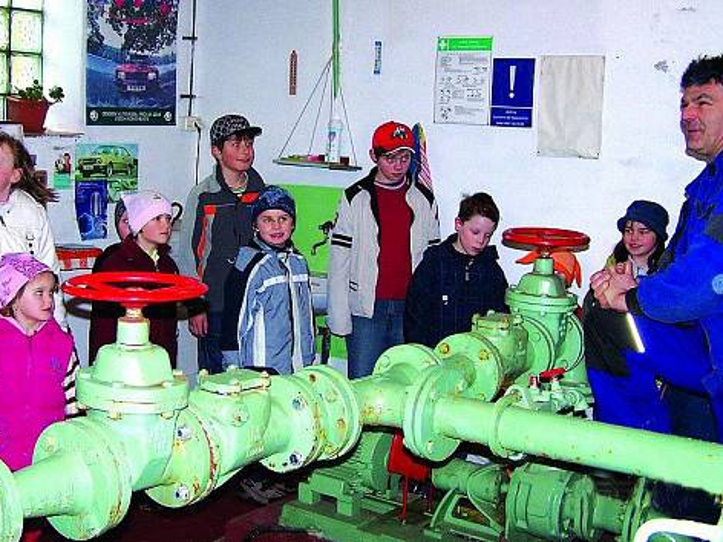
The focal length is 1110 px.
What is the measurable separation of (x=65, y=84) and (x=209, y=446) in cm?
520

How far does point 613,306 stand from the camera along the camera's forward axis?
252 cm

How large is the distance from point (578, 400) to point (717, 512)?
351 millimetres

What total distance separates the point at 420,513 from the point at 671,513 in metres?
1.23

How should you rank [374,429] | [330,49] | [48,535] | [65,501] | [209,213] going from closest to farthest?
[65,501]
[374,429]
[48,535]
[209,213]
[330,49]

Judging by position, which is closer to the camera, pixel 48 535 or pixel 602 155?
pixel 48 535

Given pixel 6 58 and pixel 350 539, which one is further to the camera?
pixel 6 58

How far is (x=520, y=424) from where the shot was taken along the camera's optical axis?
1.75 meters

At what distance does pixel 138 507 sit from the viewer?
4927 millimetres

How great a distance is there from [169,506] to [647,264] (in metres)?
3.78

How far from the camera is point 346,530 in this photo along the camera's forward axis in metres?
3.47

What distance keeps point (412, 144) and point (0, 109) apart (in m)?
2.40

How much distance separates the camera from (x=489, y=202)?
17.4 ft

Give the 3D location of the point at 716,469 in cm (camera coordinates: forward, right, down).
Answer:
(154, 49, 27)

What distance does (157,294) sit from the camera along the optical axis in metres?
1.49

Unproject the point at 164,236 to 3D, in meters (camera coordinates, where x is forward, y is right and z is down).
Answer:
(4.88, -0.87, -0.15)

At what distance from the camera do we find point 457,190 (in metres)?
5.95

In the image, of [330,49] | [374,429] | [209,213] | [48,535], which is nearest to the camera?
[374,429]

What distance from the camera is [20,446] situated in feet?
12.2

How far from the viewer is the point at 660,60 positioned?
530 cm

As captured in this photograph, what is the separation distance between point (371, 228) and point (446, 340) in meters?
3.40

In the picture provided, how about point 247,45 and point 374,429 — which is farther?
point 247,45

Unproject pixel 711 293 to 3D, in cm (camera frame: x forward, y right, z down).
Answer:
(237, 74, 5)
